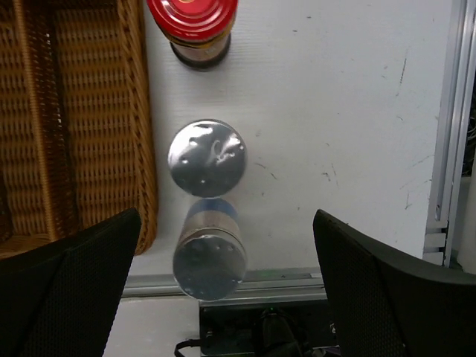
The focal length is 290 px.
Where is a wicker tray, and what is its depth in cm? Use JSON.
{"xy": [78, 163], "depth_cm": 33.6}
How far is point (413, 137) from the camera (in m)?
0.370
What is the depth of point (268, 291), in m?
0.401
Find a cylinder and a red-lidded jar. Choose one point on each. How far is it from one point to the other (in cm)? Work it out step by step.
Cylinder: at (210, 254), depth ≈ 22.0 cm
Red-lidded jar: at (197, 26), depth ≈ 20.3 cm
Difference in the image plane ≈ 16.4 cm
Depth difference = 22.0 − 20.3 = 1.7 cm
Straight-line distance = √(difference in the image plane² + depth difference²) = √(16.4² + 1.7²) = 16.5 cm
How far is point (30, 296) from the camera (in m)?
0.072
